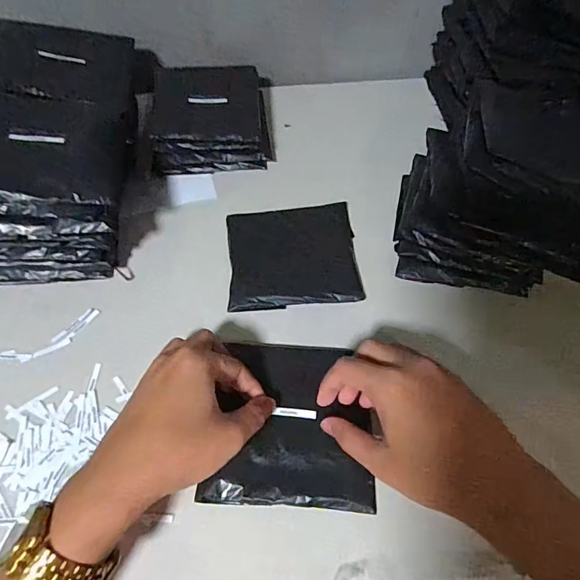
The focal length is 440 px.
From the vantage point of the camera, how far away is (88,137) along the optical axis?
474 millimetres

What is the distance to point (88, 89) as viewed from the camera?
1.579 ft

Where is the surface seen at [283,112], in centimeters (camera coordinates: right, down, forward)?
(-0.9, -25.1, 62.7)

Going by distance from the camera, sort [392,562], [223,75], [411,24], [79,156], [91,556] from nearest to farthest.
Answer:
[91,556]
[392,562]
[79,156]
[223,75]
[411,24]

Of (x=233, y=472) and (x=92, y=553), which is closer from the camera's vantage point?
(x=92, y=553)

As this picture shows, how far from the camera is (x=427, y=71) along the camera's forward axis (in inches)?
24.18

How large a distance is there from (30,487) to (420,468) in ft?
0.953

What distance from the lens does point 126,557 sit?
311 mm

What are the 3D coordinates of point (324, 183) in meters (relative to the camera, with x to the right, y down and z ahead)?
(0.051, -0.156, 0.647)

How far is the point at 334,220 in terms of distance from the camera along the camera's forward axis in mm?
489

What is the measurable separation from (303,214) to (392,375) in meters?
0.255

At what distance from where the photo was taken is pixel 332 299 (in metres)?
0.426

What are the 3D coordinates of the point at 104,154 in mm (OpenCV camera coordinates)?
(-204, -149, 485)

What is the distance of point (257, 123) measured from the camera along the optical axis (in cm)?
54.4

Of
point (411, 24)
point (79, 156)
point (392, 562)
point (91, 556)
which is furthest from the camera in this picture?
point (411, 24)

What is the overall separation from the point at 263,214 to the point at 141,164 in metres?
0.161

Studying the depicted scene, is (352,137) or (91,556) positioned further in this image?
(352,137)

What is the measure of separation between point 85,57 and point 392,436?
1.629ft

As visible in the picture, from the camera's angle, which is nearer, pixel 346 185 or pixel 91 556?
pixel 91 556

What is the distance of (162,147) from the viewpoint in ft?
1.683

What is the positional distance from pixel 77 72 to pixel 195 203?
7.25 inches

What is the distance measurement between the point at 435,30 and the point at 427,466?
0.551 m

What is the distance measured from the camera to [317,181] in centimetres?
64.5
